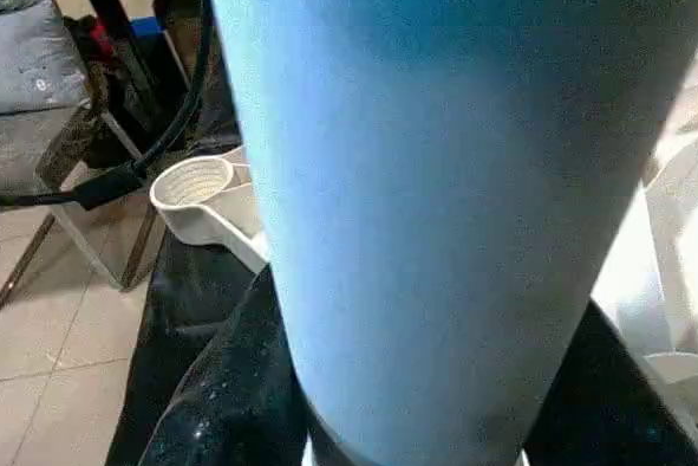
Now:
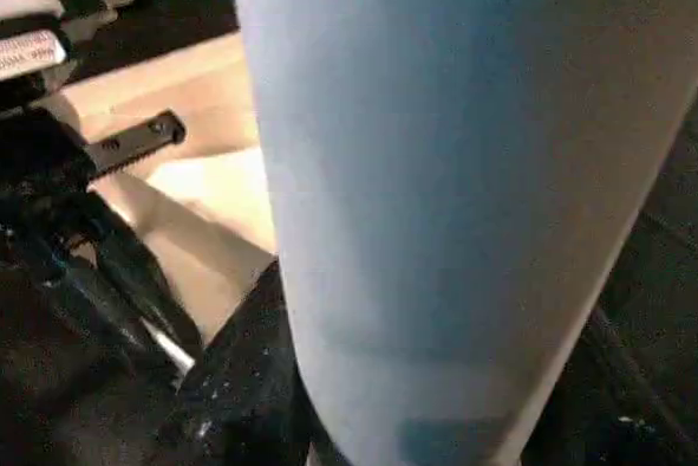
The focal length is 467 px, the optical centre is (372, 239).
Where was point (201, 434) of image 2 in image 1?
on the gripper
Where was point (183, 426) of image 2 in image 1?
on the gripper
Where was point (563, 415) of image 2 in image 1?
on the gripper
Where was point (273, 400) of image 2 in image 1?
on the gripper
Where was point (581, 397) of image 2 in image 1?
on the gripper
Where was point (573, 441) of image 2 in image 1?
on the gripper
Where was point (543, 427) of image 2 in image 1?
on the gripper
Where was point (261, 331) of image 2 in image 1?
on the gripper
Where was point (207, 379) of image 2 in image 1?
on the gripper
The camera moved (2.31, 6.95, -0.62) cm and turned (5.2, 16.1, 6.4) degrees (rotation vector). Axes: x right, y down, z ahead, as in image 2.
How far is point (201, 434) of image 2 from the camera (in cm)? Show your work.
In image 1: it moves with the camera, so can't triangulate
Estimated depth ~ 5.7 cm
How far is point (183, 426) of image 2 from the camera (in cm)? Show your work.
In image 1: it moves with the camera, so can't triangulate
Estimated depth ~ 5.8 cm
